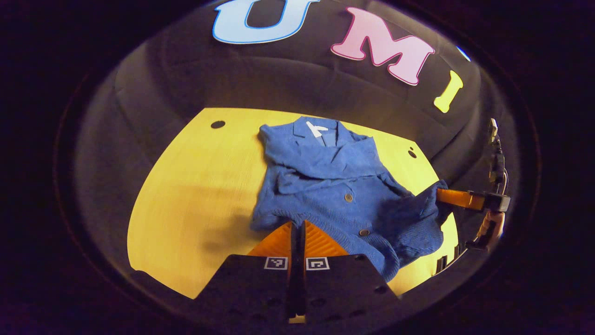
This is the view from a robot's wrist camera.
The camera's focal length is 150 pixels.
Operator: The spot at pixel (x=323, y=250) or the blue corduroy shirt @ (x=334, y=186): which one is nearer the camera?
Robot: the spot at pixel (x=323, y=250)
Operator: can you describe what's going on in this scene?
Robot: a piece of clothing with buttons is laid out on a table, seen through a round wide-angle lens. another gripper on the right seems to be holding one part of it, and the near gripper's fingers point in from the bottom. behind the table there's a dark backdrop with large colourful letters.
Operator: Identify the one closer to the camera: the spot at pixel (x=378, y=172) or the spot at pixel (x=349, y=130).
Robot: the spot at pixel (x=378, y=172)
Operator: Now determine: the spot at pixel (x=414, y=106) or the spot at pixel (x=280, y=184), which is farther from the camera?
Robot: the spot at pixel (x=414, y=106)
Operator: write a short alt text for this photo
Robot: a fisheye view from a gripper shows a garment lying on a table in front of a dark backdrop with big letters on it.
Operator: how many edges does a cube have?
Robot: twelve edges
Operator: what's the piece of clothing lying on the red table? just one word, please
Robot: yellow
